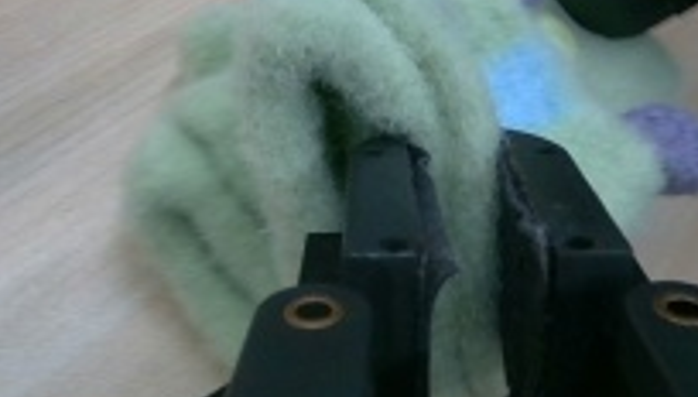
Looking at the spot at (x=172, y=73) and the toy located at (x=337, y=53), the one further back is the spot at (x=172, y=73).
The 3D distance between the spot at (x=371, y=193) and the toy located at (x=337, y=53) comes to 0.8 inches.
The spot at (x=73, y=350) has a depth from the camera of 5.0 inches.
